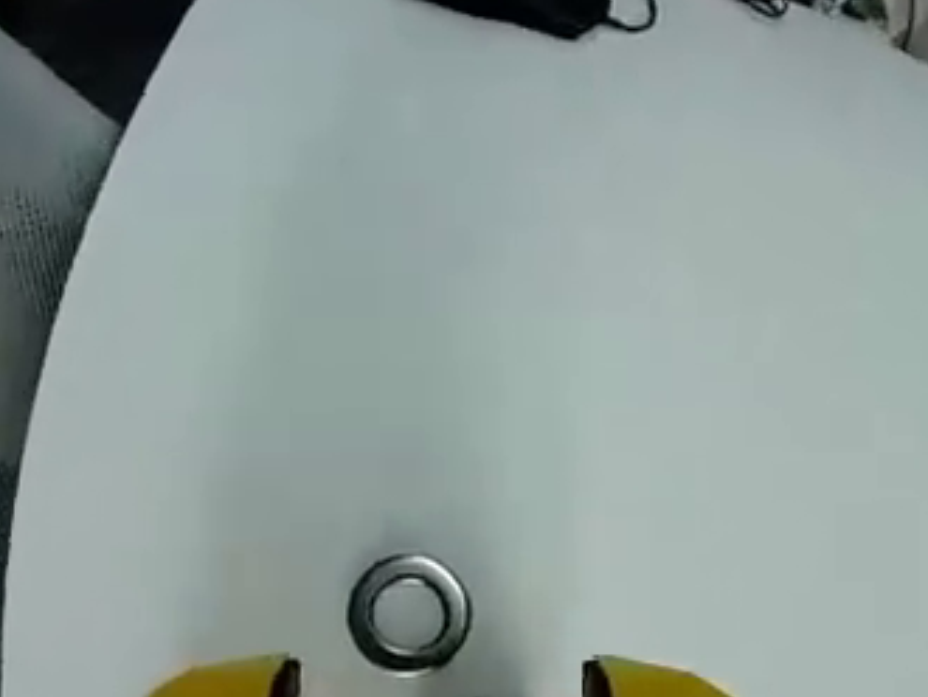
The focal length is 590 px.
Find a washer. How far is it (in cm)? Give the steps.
Pixel: (409, 569)
Edges: (350, 615), (471, 615)
Apparent size = 471 - 350 = 121 px
Physical size ≈ 3.7 cm
Distance = focal length * physical size / apparent size = 590 * 3.7 / 121 = 18.0 cm
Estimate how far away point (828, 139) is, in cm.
24.2
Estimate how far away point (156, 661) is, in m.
0.17
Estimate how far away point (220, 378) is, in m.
0.19
